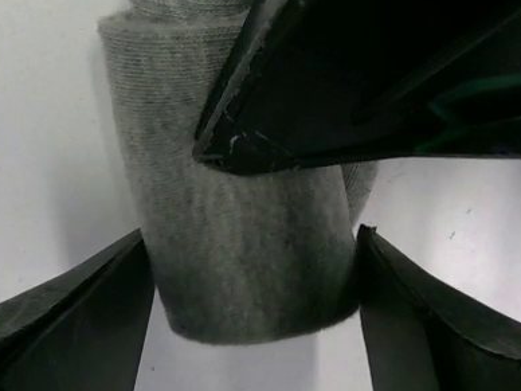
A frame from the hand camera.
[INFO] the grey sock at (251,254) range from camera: 12 cm
